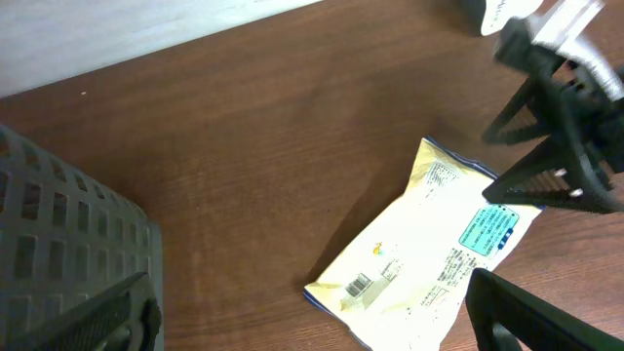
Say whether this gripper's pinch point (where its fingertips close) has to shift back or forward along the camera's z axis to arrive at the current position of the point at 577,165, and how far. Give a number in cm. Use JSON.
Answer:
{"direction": "forward", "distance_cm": 10.6}

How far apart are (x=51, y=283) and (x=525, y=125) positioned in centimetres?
39.9

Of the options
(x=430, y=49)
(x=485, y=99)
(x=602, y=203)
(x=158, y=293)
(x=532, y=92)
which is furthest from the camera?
(x=430, y=49)

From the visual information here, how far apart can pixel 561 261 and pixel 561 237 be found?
0.025 meters

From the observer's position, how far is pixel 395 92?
408 millimetres

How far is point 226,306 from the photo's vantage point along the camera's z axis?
0.349 m

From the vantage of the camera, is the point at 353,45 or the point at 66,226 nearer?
the point at 66,226

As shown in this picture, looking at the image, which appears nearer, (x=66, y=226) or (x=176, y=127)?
(x=66, y=226)

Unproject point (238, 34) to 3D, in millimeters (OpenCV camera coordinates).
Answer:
(-113, -215, 478)

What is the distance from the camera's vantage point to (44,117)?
478 millimetres

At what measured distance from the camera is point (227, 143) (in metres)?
0.418

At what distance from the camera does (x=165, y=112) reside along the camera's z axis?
449mm

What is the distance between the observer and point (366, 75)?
42.3cm

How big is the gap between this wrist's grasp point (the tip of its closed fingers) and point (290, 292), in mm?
267

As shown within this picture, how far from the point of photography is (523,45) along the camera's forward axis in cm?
21.3

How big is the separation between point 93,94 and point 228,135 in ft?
0.796

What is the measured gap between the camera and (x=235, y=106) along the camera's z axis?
435 millimetres

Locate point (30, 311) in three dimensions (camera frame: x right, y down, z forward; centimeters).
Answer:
(-16.6, 8.0, 18.5)

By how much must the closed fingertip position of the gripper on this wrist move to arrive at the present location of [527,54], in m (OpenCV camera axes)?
(0.148, -0.117, 0.119)

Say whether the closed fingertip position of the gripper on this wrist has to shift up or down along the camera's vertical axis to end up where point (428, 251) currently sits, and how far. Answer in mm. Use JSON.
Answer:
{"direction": "down", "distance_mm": 39}

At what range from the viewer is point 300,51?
17.74 inches

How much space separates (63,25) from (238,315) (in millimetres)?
452

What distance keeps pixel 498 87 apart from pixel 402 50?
131 millimetres

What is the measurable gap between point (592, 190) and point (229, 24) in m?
0.483

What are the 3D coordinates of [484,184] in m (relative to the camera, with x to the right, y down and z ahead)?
(0.173, 0.008, 0.318)

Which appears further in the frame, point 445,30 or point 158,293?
point 445,30

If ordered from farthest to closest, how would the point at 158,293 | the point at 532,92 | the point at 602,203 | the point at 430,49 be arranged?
the point at 430,49
the point at 158,293
the point at 532,92
the point at 602,203
